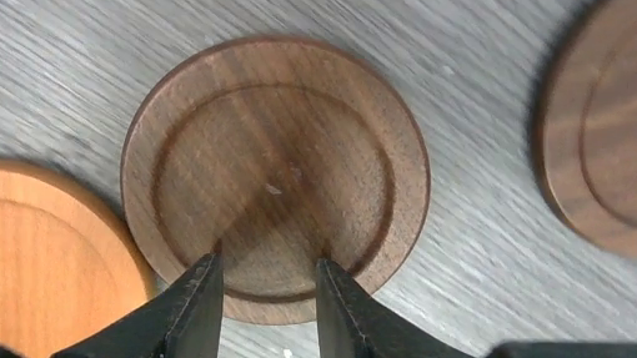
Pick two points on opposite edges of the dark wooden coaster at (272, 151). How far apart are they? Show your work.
Real span ≈ 8.7 cm
Edges: (144, 102), (406, 253)
Span in pixels = sqrt((406 - 144)^2 + (253 - 102)^2) = 302 px
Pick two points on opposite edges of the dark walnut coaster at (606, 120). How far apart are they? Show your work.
Real span ≈ 7.0 cm
Edges: (605, 0), (605, 247)
Span in pixels = 247 - 0 = 247 px
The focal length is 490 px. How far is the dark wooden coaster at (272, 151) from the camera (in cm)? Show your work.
Depth = focal length * real span / span in pixels = 490 * 8.7 / 302 = 14.1 cm
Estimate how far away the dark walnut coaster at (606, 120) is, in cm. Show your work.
Depth = focal length * real span / span in pixels = 490 * 7.0 / 247 = 13.9 cm
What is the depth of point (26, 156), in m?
0.146
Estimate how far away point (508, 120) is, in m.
0.138
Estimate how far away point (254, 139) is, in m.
0.135
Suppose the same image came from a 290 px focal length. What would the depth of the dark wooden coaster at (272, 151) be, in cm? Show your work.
Depth = focal length * real span / span in pixels = 290 * 8.7 / 302 = 8.4 cm
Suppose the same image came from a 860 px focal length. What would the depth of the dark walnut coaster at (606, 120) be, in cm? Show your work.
Depth = focal length * real span / span in pixels = 860 * 7.0 / 247 = 24.4 cm
